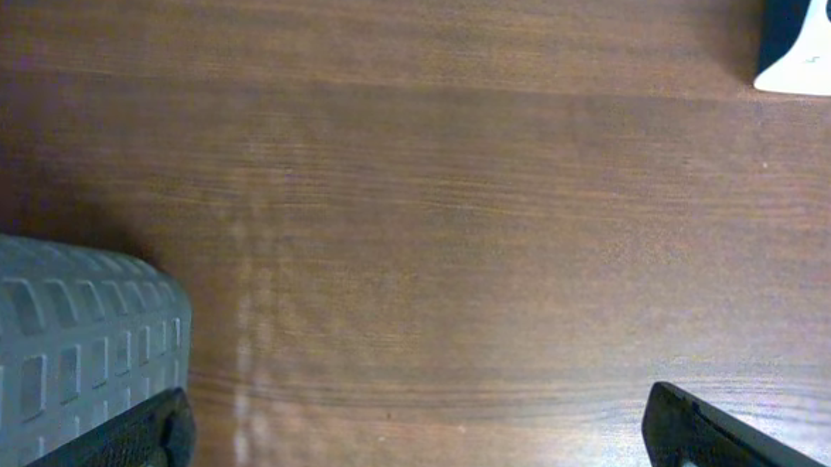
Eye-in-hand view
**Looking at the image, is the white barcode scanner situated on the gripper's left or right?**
Right.

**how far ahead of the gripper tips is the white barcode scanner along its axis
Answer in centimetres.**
30.1 cm.

